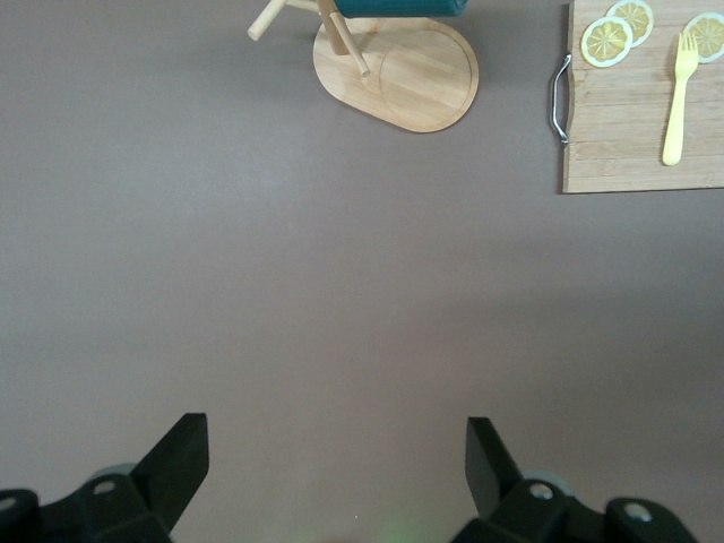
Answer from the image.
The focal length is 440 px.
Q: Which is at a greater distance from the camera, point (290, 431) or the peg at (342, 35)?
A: Point (290, 431).
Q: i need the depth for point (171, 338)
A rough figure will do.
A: Approximately 64 cm.
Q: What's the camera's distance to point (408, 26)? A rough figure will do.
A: Approximately 56 cm.
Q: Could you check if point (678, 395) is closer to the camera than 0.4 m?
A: No.
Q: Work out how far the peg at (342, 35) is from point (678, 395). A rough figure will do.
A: Approximately 67 cm.
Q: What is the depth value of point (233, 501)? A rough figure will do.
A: Approximately 69 cm.
